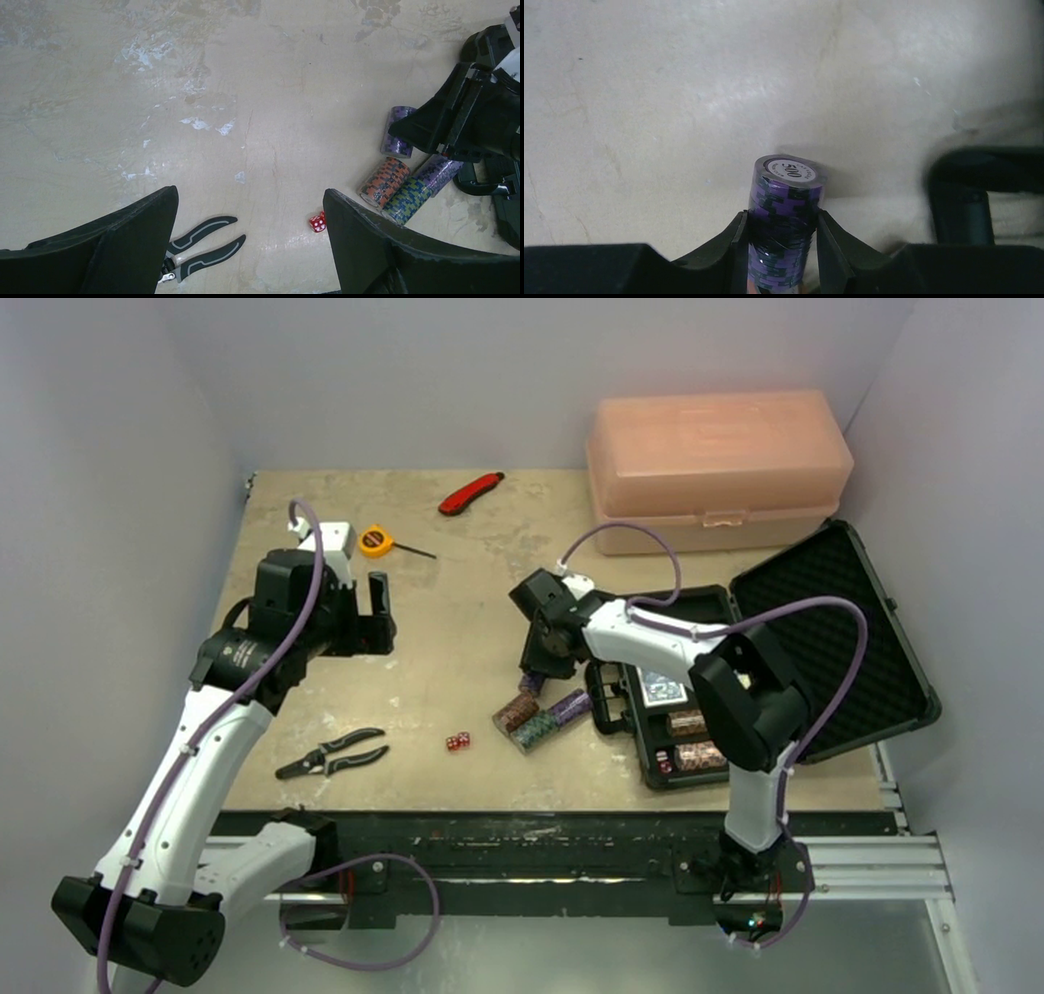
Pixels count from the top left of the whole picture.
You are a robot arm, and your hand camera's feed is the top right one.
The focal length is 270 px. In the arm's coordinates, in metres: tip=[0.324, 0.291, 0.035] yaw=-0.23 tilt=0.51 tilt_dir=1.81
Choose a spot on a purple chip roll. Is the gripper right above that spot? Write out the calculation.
Purple chip roll: at (788, 196)
Where the gripper would land: (784, 215)
Error right in the picture ~ 0.006 m
Error up in the picture ~ 0.021 m
Picture right, in the arm's axes = (cos(yaw), sin(yaw)) = (cos(-0.23), sin(-0.23)) = (0.974, -0.228)
Picture up, in the arm's axes = (-sin(yaw), cos(yaw)) = (0.228, 0.974)
Move = error right * picture right + error up * picture up = 0.006 * (0.974, -0.228) + 0.021 * (0.228, 0.974) = (0.011, 0.019) m
New position = tip + move = (0.324, 0.291) + (0.011, 0.019) = (0.335, 0.310) m
Length of the move = sqrt(0.011**2 + 0.019**2) = 0.022 m
Lined up (within 0.02 m)? 0.022 >= 0.02, so no
